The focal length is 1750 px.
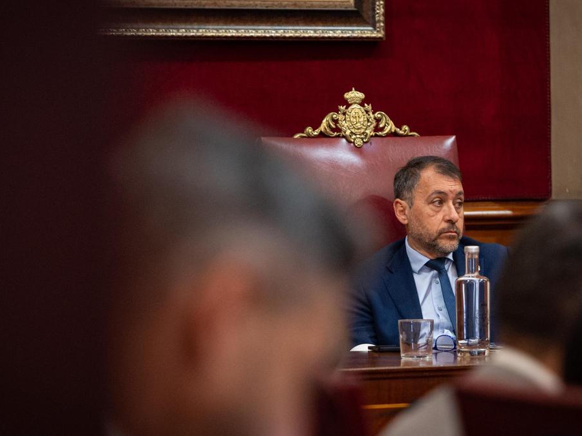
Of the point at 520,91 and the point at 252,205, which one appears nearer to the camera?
the point at 252,205

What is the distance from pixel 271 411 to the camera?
106cm

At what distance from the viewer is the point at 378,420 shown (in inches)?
177

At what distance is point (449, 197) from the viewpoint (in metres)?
7.23

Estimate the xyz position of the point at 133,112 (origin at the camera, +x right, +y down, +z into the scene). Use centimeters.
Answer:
(-7, -5, 83)

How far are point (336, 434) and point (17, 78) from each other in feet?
2.26

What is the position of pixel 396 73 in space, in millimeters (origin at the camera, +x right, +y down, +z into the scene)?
(478, -659, 7973)

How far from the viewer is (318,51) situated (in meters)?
7.89

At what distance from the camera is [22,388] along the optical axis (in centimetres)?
75

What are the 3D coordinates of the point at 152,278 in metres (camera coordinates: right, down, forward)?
(-0.08, 0.03, 0.97)

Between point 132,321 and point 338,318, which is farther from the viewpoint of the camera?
point 338,318

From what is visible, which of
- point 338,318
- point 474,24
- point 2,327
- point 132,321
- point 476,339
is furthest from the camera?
point 474,24

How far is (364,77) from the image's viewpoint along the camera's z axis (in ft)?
26.0

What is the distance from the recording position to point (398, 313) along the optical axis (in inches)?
260

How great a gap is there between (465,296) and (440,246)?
1966 mm

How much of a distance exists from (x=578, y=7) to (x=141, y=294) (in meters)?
7.14

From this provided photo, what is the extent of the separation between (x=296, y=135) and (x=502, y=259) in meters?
1.18

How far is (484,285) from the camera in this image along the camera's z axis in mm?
5051

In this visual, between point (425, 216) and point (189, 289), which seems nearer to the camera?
point (189, 289)

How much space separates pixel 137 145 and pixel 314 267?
170mm

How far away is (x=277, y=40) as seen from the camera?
7794mm

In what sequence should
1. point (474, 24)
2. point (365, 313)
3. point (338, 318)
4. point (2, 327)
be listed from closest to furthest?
point (2, 327)
point (338, 318)
point (365, 313)
point (474, 24)

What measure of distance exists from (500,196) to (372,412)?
3.69 metres
